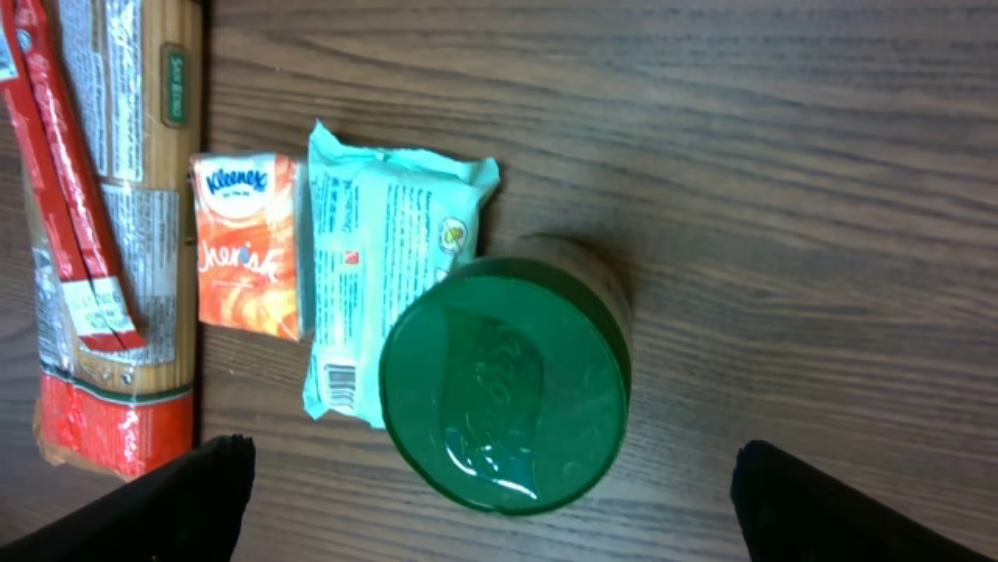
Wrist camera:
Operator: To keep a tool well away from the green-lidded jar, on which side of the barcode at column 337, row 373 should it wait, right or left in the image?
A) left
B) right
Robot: A)
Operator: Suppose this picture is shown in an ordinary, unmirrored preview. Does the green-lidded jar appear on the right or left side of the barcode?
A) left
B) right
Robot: B)
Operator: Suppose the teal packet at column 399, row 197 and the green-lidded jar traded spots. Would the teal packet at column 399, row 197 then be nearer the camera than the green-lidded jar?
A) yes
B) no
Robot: A)
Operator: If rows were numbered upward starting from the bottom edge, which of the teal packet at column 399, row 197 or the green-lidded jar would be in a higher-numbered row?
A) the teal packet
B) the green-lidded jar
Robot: A)
